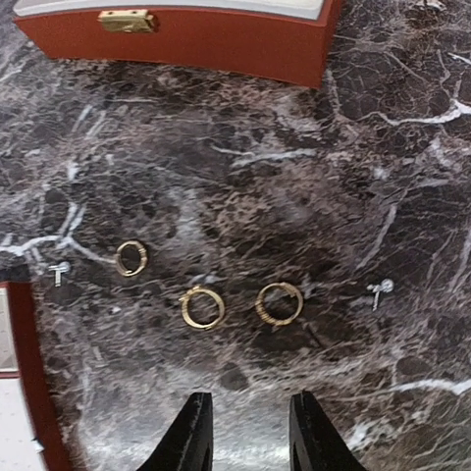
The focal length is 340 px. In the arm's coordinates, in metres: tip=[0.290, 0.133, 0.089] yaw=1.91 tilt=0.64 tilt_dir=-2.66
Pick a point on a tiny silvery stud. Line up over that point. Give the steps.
Tiny silvery stud: pixel (378, 289)
Going straight down, the gripper lands at: (266, 361)
Gap right in the image ≈ 0.059 m
Gap up in the image ≈ 0.037 m
Image right, in the arm's axes = (cos(yaw), sin(yaw)) = (cos(1.91), sin(1.91)) = (-0.333, 0.943)
Image up, in the arm's axes = (-sin(yaw), cos(yaw)) = (-0.943, -0.333)
Move = gap right * image right + gap up * image up = 0.059 * (-0.333, 0.943) + 0.037 * (-0.943, -0.333) = (-0.055, 0.043) m
Target = tip + move = (0.290, 0.133) + (-0.055, 0.043) = (0.235, 0.176) m
Length of the move = sqrt((-0.055)^2 + 0.043^2) = 0.070 m
Lined up to begin with (within 0.02 m)? 0.070 >= 0.02, so no
